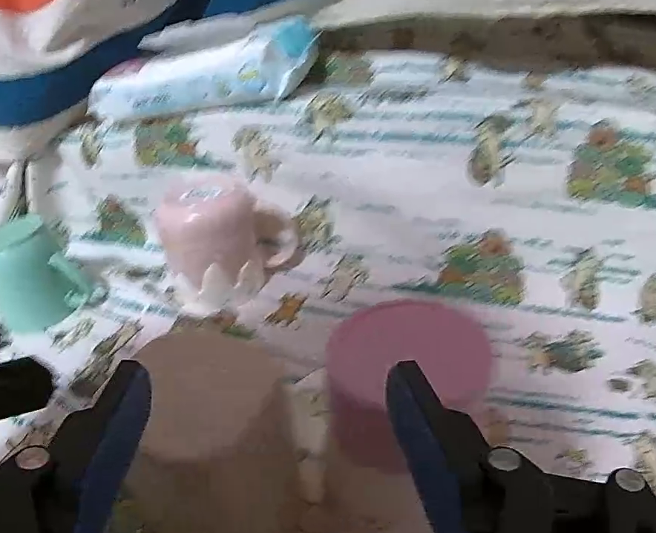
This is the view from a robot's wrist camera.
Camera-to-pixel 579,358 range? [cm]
28 cm

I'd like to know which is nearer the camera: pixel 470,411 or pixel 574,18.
pixel 470,411

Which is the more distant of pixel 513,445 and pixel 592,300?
pixel 592,300

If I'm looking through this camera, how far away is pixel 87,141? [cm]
43 cm

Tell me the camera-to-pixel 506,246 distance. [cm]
35 cm

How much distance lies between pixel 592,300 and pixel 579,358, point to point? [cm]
7 cm

